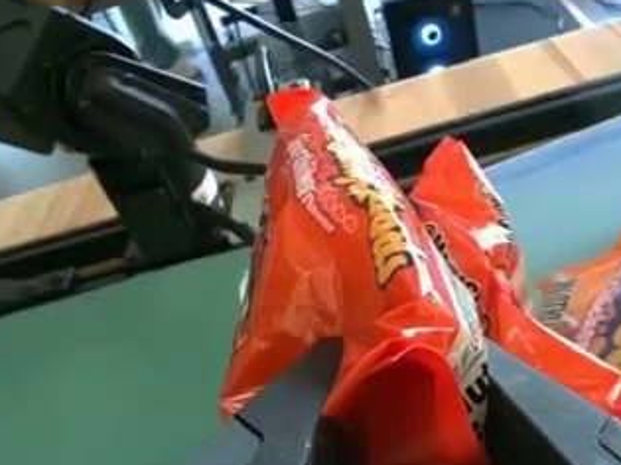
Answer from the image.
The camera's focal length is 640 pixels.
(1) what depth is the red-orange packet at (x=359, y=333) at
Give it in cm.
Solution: 9.3 cm from the camera.
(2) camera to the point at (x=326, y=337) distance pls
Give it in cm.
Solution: The camera is 10.2 cm from the point at (x=326, y=337).
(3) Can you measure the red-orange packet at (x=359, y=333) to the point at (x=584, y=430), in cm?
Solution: 3.5 cm
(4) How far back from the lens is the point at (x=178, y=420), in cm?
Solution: Close to 30.1 cm.
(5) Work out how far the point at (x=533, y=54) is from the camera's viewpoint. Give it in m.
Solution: About 0.473 m from the camera.
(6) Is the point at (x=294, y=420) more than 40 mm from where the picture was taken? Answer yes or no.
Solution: yes
